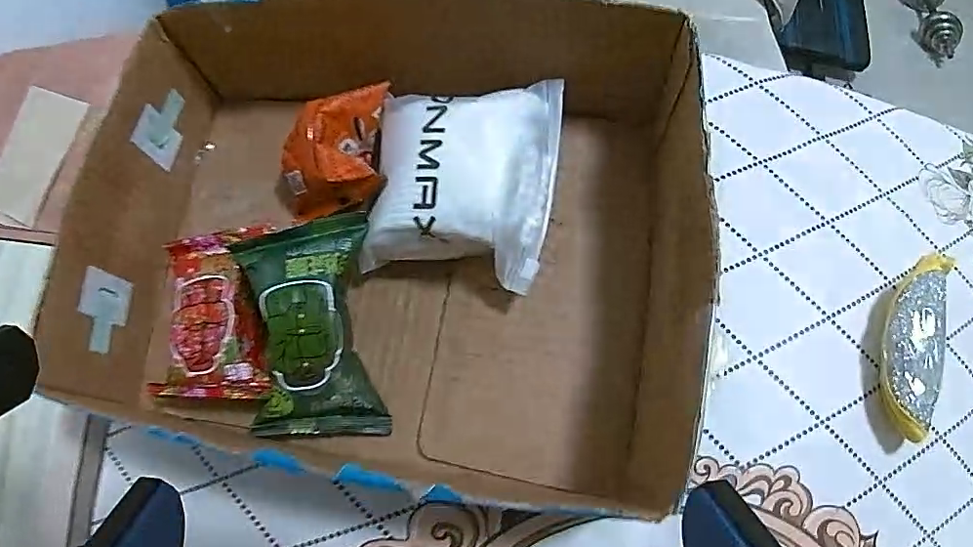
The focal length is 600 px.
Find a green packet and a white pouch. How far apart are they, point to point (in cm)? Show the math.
Green packet: at (311, 323), depth ≈ 31.3 cm
White pouch: at (470, 177), depth ≈ 31.0 cm
Offset across the image ≈ 11.3 cm
Depth offset = 31.3 - 31.0 = 0.3 cm
Total distance = sqrt(offset across the image^2 + depth offset^2) = sqrt(11.3^2 + 0.3^2) = 11.3 cm
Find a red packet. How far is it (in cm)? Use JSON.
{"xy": [207, 328], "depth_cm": 33.3}
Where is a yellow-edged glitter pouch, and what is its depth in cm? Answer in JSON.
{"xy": [910, 338], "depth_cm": 28.7}
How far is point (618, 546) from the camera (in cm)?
31.1
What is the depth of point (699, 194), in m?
0.253
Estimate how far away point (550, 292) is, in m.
0.346
